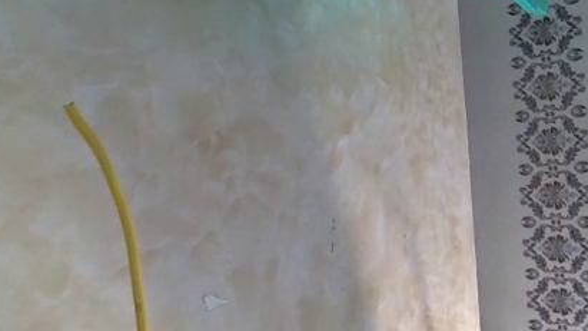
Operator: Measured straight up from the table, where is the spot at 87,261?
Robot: 0.0 cm
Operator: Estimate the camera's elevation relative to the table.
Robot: 15.9 cm
